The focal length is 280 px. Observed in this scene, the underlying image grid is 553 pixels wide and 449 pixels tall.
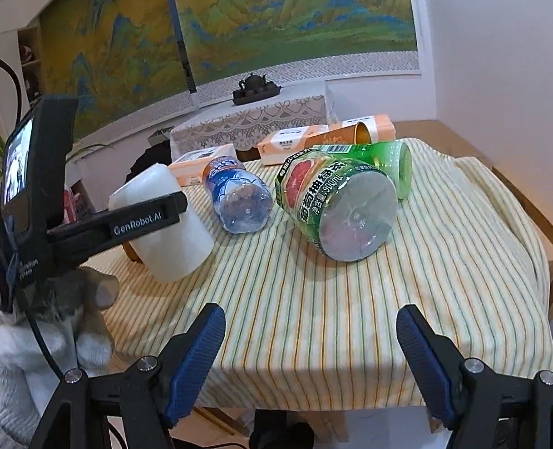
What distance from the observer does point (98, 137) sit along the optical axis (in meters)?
1.98

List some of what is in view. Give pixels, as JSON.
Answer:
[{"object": "cup", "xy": [172, 232]}]

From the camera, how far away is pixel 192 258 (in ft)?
0.80

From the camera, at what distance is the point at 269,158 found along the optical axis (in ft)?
1.56

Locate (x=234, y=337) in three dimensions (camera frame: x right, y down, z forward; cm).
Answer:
(-3.4, 8.7, 20.4)

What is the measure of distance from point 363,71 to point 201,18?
3.665ft

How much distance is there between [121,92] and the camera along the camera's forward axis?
174.9 centimetres

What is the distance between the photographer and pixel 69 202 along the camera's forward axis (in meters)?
0.44

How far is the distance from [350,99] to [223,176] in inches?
62.71

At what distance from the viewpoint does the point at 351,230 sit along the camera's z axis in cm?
21.9

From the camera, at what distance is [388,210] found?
22.7cm

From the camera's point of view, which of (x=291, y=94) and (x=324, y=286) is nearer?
(x=324, y=286)

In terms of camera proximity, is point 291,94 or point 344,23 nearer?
point 291,94

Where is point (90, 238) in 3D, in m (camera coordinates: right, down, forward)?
(-0.097, 0.006, 0.122)

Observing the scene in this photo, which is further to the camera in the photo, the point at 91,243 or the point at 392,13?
the point at 392,13

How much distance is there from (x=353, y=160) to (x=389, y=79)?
5.487 ft

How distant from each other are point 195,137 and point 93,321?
116.1 cm

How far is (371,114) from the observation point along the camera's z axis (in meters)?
1.65
